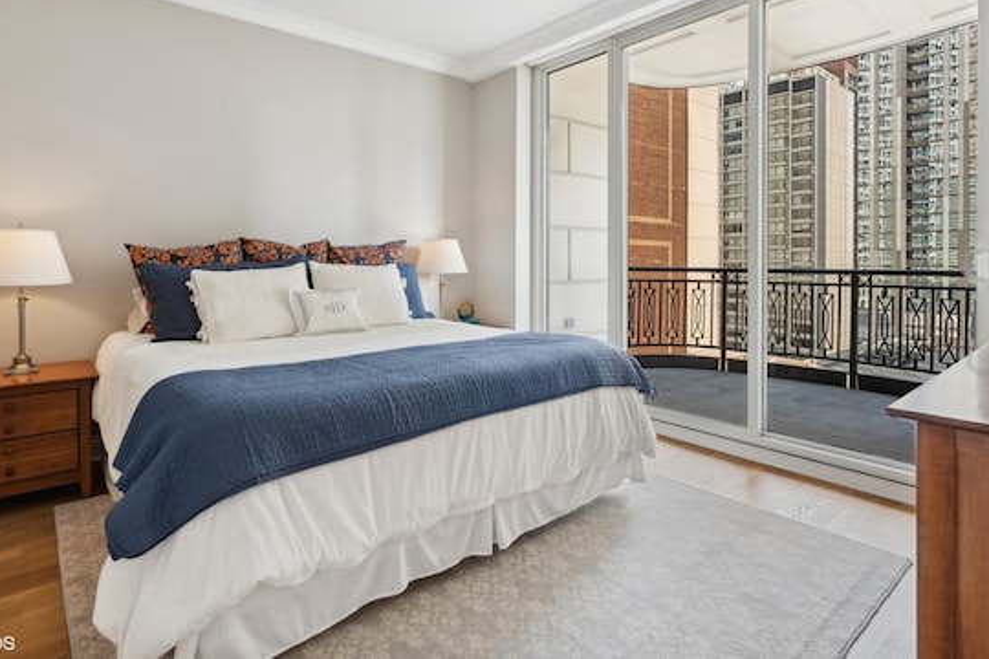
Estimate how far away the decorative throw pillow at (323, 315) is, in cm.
297.3
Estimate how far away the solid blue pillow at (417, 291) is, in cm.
369.0
